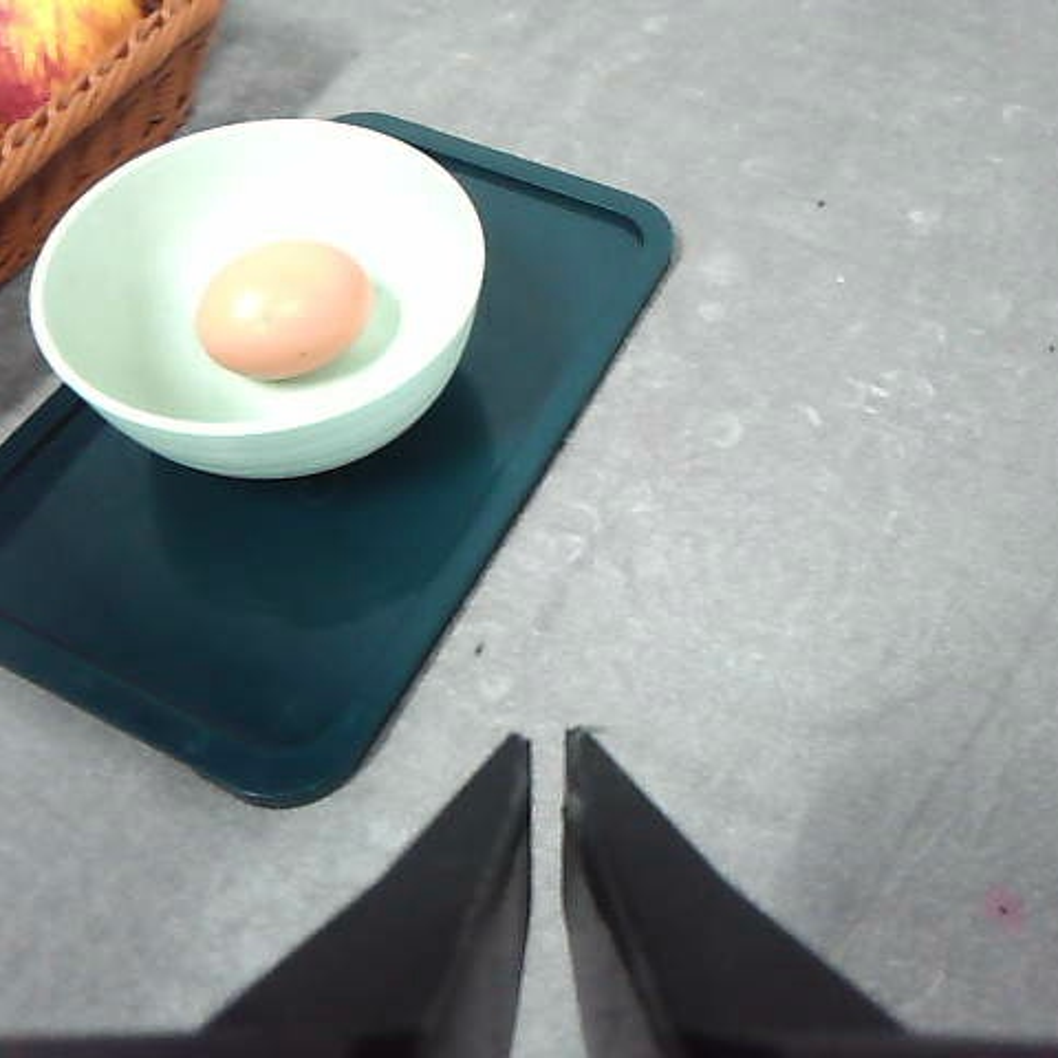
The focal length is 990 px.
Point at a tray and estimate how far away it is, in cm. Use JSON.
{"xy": [250, 627], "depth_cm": 30.1}
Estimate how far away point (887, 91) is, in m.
0.450
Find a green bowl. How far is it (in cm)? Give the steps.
Location: (133, 254)
Endpoints: (47, 244), (465, 341)
Apparent span = sqrt((465 - 47)**2 + (341 - 244)**2) = 429 px
True span ~ 12.8 cm
Distance = focal length * true span / apparent span = 990 * 12.8 / 429 = 29.5 cm
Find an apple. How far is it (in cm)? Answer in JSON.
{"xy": [20, 45], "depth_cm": 36.1}
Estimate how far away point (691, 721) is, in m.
0.290
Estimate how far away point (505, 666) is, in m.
0.299
